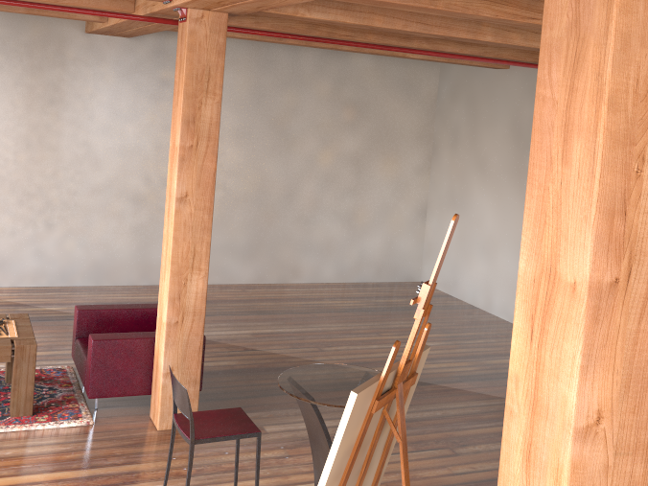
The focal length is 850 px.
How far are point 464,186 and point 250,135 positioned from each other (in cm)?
297

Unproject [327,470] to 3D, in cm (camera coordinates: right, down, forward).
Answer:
(1, 74, 290)

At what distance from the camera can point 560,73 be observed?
2.20 meters

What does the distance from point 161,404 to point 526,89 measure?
19.9 ft

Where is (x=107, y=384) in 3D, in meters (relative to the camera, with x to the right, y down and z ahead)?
(-1.61, 1.05, 6.58)

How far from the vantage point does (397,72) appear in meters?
11.8

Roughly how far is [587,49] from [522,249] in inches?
23.0

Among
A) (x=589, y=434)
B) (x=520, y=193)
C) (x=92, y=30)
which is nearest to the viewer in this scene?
(x=589, y=434)

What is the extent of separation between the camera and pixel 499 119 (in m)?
10.7

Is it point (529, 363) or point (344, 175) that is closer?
point (529, 363)

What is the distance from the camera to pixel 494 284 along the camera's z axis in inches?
427

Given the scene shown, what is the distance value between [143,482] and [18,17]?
6.36 metres

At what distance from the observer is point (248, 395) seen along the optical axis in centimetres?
732

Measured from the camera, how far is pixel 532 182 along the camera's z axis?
232 cm

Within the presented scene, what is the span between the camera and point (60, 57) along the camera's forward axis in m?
10.1

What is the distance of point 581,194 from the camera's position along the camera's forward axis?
7.00 ft

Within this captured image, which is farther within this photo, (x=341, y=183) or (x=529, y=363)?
(x=341, y=183)

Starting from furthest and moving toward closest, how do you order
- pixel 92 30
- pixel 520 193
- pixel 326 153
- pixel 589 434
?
pixel 326 153 → pixel 520 193 → pixel 92 30 → pixel 589 434

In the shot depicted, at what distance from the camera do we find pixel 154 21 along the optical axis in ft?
22.0

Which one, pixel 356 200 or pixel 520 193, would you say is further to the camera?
pixel 356 200

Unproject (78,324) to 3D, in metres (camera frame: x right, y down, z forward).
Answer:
(-2.05, 0.67, 7.30)

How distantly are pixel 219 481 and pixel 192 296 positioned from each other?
1.34 m

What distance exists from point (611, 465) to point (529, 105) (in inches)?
329
